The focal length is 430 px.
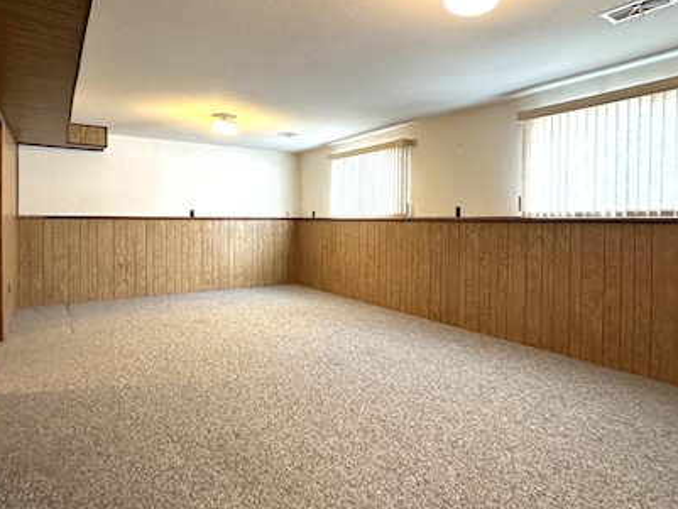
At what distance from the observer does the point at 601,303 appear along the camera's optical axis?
291cm

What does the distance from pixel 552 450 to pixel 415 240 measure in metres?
2.78

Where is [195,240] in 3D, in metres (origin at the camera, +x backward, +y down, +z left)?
(-5.93, -0.21, 1.93)

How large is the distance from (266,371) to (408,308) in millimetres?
2107

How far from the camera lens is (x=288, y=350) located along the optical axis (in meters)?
3.24

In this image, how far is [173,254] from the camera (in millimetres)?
5810

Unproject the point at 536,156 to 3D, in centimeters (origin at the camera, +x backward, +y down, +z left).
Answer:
(-351, -84, -167)

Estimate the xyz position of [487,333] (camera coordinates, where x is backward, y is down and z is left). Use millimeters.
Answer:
(-3692, 665, -1283)

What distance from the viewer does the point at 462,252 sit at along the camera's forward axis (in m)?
3.90

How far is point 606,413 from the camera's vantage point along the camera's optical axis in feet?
7.08

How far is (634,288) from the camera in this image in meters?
2.72

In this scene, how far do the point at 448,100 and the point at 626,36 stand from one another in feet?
5.25

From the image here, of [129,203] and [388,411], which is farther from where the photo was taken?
[129,203]

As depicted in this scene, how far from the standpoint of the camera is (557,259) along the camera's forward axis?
314 centimetres

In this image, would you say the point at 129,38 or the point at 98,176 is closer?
the point at 129,38

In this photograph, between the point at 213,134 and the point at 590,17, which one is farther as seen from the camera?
the point at 213,134

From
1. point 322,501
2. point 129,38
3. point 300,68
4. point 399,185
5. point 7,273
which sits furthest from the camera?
point 399,185

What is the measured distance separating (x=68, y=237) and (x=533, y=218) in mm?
5060

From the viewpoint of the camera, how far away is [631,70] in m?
2.89

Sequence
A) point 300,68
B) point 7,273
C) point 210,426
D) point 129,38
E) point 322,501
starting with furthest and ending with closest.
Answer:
point 7,273, point 300,68, point 129,38, point 210,426, point 322,501

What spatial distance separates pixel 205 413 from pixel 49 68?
6.77 ft

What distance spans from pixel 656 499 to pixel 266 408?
1.64 metres

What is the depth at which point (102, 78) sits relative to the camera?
339 centimetres
